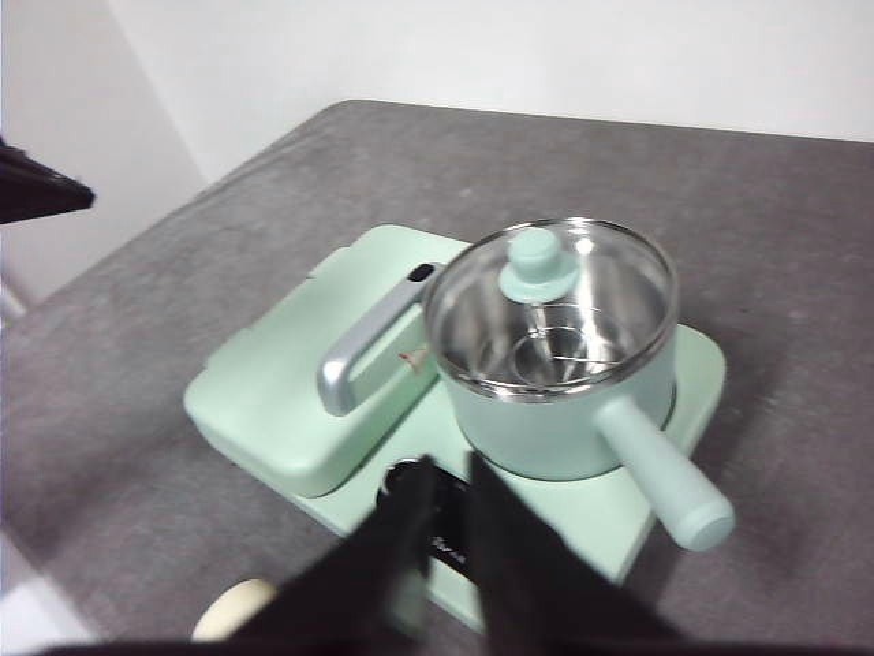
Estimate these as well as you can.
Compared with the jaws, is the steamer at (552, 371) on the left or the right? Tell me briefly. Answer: That's right.
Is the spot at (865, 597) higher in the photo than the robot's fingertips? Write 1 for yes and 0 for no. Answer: 0.
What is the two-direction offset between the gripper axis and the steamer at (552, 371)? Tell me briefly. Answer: The gripper should go 6.6 cm right and 9.7 cm down.
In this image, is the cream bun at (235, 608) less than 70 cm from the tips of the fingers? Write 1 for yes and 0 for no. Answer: 1
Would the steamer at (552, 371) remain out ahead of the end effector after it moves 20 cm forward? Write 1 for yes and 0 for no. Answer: 1
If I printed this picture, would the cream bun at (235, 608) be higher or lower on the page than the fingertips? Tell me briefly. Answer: The cream bun at (235, 608) is lower in the picture.
